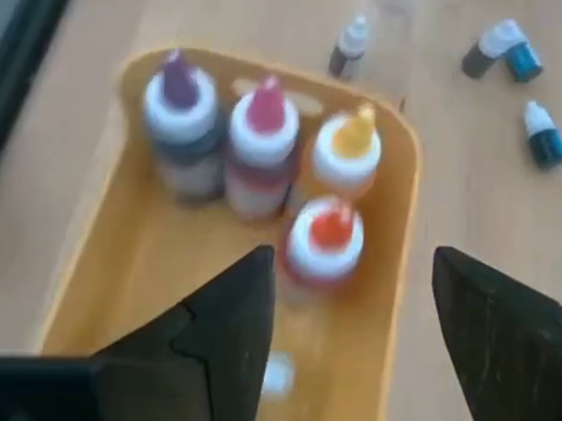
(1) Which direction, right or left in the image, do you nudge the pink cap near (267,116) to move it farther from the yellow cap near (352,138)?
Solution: left
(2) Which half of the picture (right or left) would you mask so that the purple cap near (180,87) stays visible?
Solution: right
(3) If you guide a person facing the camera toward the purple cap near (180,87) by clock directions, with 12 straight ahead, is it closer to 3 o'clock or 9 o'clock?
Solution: 3 o'clock
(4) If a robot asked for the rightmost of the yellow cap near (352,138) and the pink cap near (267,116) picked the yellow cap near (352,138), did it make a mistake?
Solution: no
